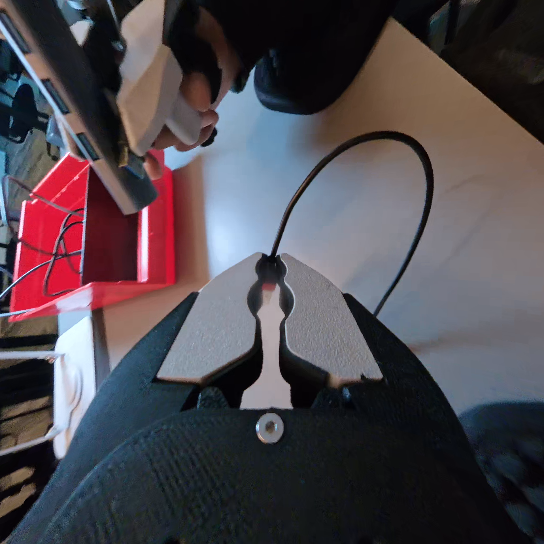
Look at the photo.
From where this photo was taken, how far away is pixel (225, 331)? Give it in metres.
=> 0.078
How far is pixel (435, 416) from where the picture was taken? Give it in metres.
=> 0.056
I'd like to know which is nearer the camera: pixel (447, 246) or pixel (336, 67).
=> pixel (447, 246)
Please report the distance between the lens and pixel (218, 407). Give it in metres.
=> 0.057
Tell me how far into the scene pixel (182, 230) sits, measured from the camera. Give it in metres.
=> 0.333
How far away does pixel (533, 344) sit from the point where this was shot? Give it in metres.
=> 0.140
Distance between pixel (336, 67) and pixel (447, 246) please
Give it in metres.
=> 0.192
